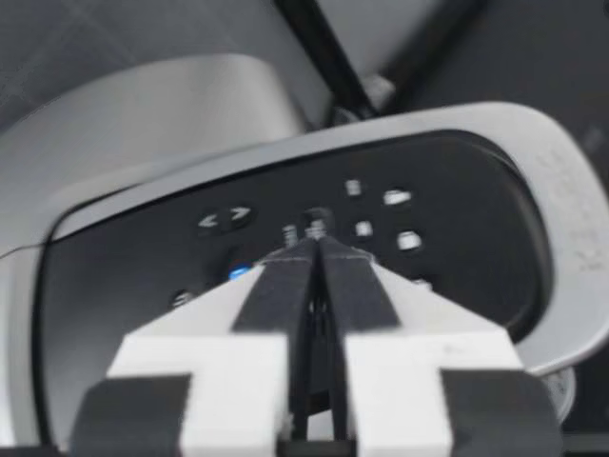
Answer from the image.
point-to-point distance point (186, 175)–point (46, 196) (cm) ... 6.3
lens-to-point (259, 233) distance (cm) ... 20.6
point (186, 175)/point (429, 20) farther from lens ... point (429, 20)
sensor-to-point (46, 196) distance (cm) ... 24.3
estimated 3D distance, point (429, 20) to point (501, 296) (cm) ... 37.7
true distance point (29, 370) to point (259, 233) (cm) ... 9.7
